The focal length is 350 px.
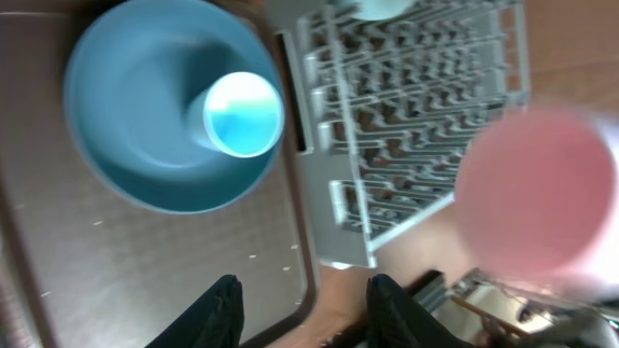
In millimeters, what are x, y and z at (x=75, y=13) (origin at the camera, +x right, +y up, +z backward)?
(-209, 144, -303)

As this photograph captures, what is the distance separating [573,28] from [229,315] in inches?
33.85

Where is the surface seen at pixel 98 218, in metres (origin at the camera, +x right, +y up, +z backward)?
(-0.198, -0.041, -0.322)

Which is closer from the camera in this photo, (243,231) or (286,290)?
(243,231)

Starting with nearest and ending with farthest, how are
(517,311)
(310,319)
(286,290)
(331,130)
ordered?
(331,130)
(286,290)
(310,319)
(517,311)

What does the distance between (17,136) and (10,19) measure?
95mm

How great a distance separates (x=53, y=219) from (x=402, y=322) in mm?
336

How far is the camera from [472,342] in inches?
80.71

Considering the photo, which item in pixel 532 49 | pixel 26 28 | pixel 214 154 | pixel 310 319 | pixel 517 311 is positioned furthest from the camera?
pixel 517 311

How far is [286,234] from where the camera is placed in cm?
45.7

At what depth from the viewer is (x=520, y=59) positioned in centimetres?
65.0

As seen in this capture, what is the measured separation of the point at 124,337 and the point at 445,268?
1.905 feet

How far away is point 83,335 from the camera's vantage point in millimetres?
318

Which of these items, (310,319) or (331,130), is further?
(310,319)

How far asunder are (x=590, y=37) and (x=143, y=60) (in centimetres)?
78.4

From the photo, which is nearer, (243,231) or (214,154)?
(214,154)

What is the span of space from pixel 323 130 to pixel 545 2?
0.610 metres

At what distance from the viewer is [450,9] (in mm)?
605

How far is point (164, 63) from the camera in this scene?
0.350 m

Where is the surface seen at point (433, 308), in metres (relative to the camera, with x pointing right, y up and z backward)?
(0.227, -0.247, -0.648)

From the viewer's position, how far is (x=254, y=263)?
42.9cm

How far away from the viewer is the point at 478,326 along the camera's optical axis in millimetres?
2093

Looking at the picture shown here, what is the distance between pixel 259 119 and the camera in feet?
1.127
